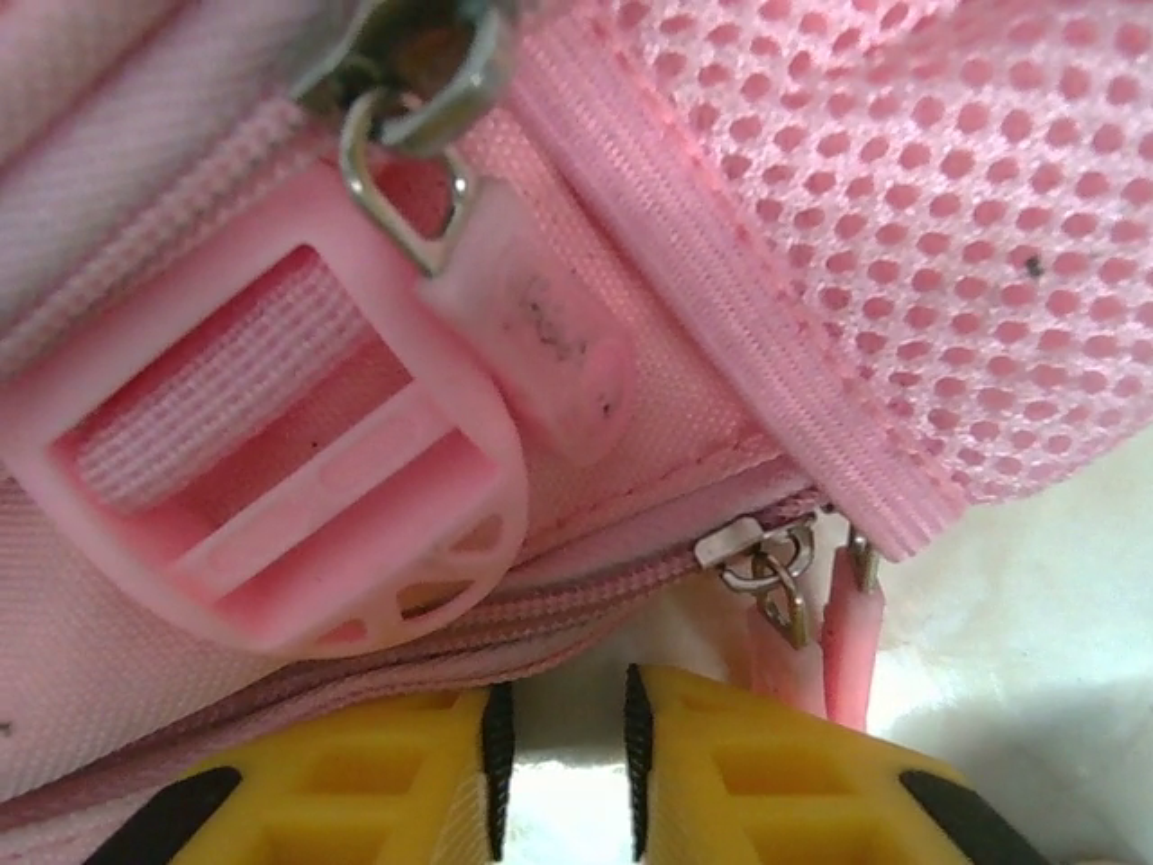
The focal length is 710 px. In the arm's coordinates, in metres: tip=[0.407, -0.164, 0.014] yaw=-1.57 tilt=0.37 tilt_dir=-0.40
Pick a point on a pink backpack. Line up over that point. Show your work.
Pink backpack: at (770, 262)
Spot straight below the gripper: (569, 691)
Error right in the image ≈ 0.012 m
Error up in the image ≈ 0.053 m
Image right, in the arm's axes = (cos(yaw), sin(yaw)) = (cos(-1.57), sin(-1.57)) = (0.001, -1.000)
Image up, in the arm's axes = (-sin(yaw), cos(yaw)) = (1.000, 0.001)
Move = error right × image right + error up × image up = 0.012 × (0.001, -1.000) + 0.053 × (1.000, 0.001) = (0.053, -0.012) m
New position = tip + move = (0.407, -0.164) + (0.053, -0.012) = (0.460, -0.176) m
Distance to move = √(0.053² + (-0.012)²) = 0.054 m
Lined up before moving (within 0.02 m)? 0.054 ≥ 0.02, so no
